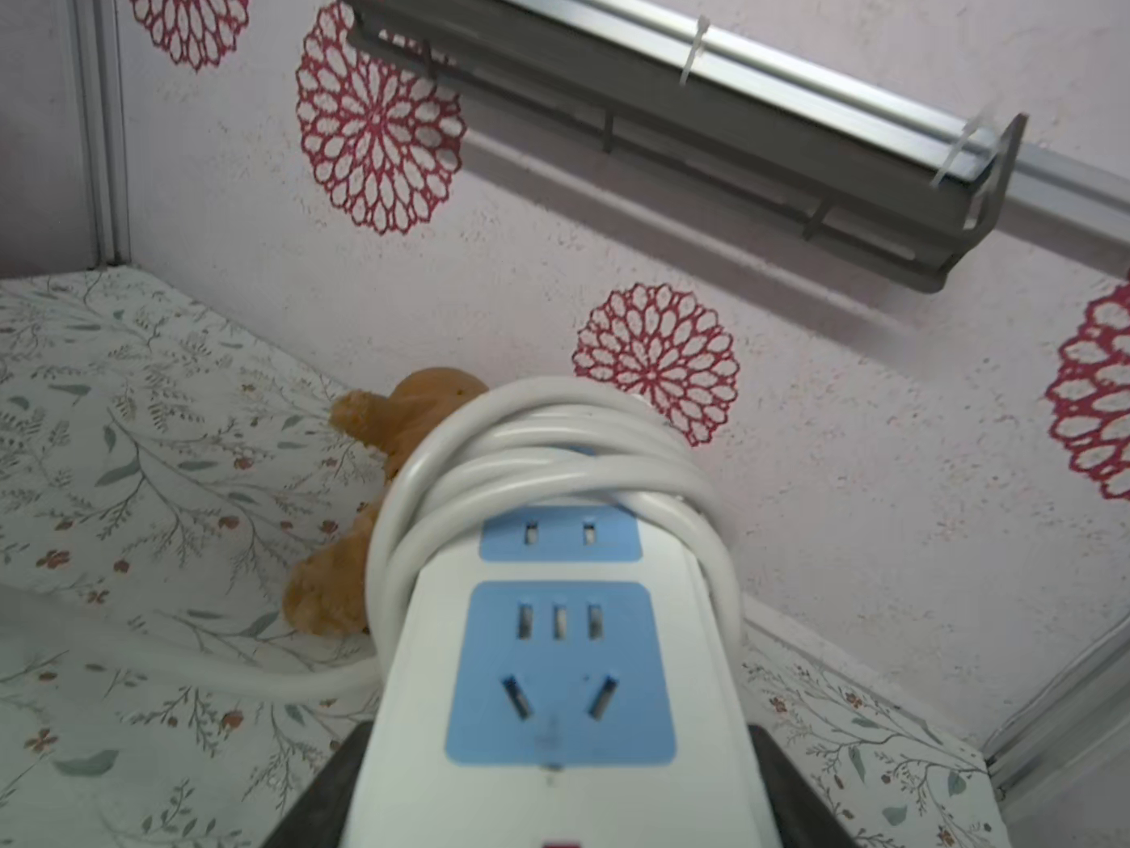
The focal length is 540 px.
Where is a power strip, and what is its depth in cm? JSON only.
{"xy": [563, 811], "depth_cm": 6.7}
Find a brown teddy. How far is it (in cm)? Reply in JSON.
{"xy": [391, 424], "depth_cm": 47.6}
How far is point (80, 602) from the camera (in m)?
0.357
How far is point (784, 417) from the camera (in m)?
0.518
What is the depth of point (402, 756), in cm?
7.1
